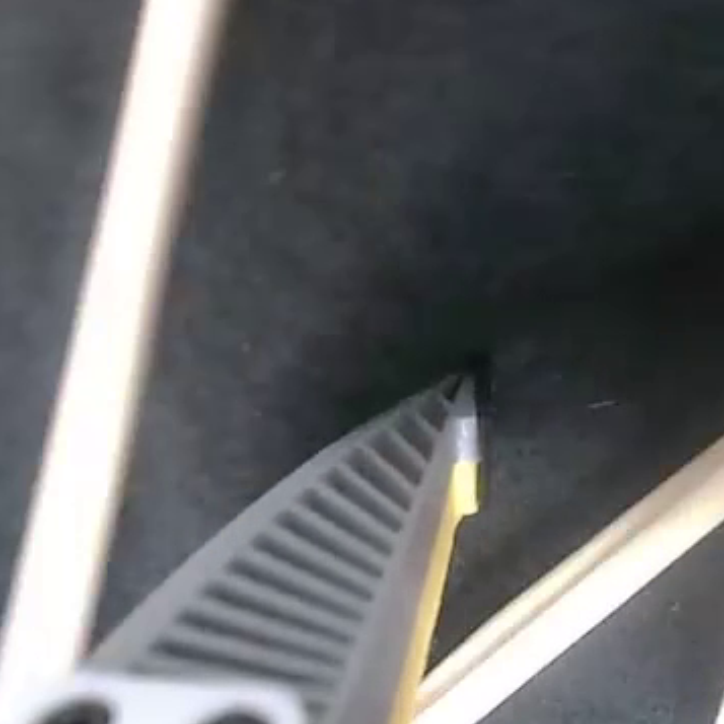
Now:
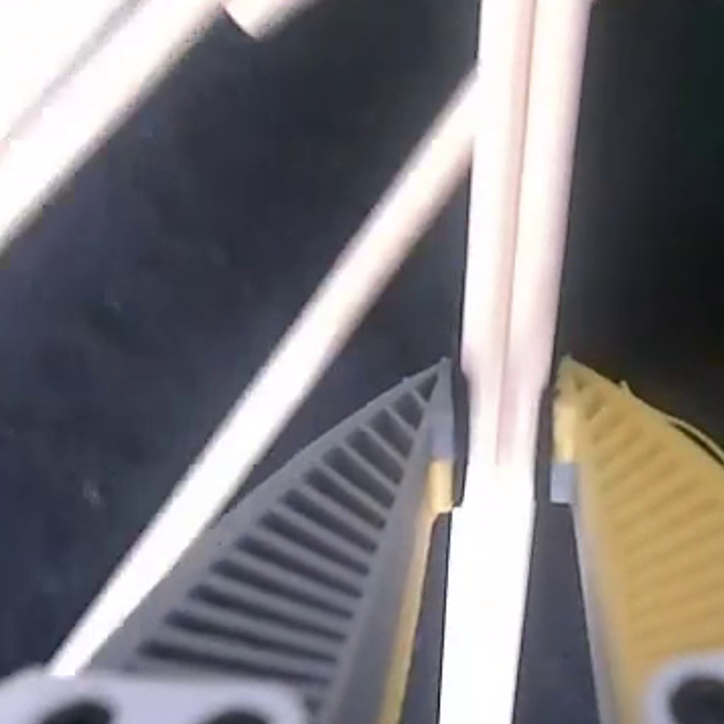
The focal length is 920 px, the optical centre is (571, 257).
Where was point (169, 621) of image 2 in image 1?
on the gripper
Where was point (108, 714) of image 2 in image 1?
on the gripper
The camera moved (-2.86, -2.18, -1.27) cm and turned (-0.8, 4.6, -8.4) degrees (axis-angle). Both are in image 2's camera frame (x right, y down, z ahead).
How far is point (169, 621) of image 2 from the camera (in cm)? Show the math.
Same point in image 1: it moves with the camera, so can't triangulate
Estimated depth: about 8.2 cm
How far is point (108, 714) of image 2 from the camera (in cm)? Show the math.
Same point in image 1: it moves with the camera, so can't triangulate
Estimated depth: about 7.0 cm
